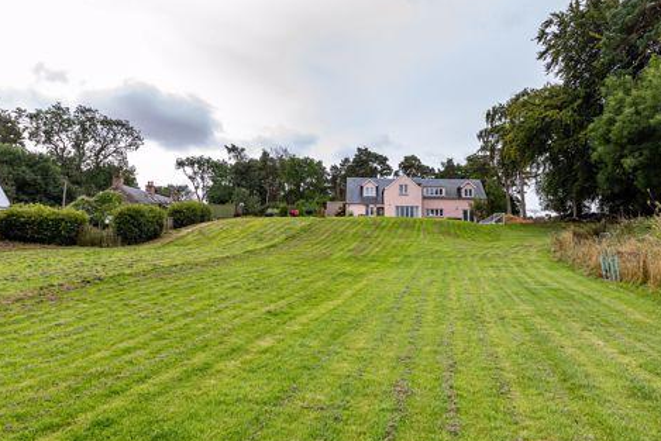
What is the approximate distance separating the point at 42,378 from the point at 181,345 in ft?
5.07

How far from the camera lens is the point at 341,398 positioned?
465 cm

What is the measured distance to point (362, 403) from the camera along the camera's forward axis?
14.7ft

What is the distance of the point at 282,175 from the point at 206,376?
188 feet

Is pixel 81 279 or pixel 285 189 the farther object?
pixel 285 189

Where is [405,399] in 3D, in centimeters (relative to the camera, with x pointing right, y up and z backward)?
(82, -183, -454)

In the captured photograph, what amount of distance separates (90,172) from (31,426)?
66.1 meters

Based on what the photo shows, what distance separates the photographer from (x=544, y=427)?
3.78 metres

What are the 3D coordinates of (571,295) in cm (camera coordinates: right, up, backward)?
(604, -187, -1007)

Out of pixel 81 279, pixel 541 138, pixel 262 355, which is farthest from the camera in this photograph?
pixel 541 138

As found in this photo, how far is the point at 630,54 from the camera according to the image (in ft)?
78.1

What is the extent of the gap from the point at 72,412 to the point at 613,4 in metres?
33.9

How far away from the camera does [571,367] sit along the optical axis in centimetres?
527

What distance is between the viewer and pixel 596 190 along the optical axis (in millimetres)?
26899

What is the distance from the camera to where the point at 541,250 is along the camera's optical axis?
21755mm

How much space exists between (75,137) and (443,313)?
66251 millimetres

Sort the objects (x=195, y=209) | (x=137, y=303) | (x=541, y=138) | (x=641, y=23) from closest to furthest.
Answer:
(x=137, y=303)
(x=641, y=23)
(x=541, y=138)
(x=195, y=209)

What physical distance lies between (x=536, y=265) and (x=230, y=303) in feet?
40.4

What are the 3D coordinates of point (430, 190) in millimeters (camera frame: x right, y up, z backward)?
(12426, 3637, -50559)

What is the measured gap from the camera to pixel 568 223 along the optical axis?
3272 cm

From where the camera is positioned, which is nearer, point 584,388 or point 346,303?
point 584,388

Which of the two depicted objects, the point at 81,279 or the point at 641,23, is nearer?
the point at 81,279

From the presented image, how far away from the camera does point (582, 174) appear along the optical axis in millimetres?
26550
